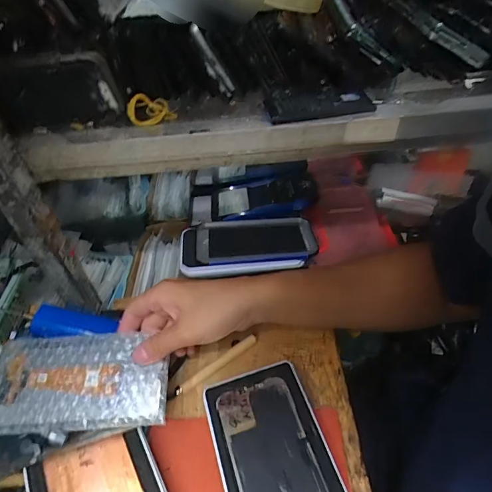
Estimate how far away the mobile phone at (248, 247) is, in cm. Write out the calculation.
Opposite edges: (180, 253), (317, 242)
Real size parallel to the image plane: about 20.8 cm
Size in the image = sqrt((317 - 180)^2 + (253 - 242)^2) = 137 px
Focal length: about 380 px
Depth = focal length * real size / size in the image = 380 * 20.8 / 137 = 57.7 cm
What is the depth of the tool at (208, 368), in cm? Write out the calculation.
Opposite edges: (167, 400), (256, 336)
Real size parallel to the image plane: about 12.5 cm
Size in the image = sqrt((256 - 167)^2 + (400 - 336)^2) = 110 px
Depth = focal length * real size / size in the image = 380 * 12.5 / 110 = 43.2 cm
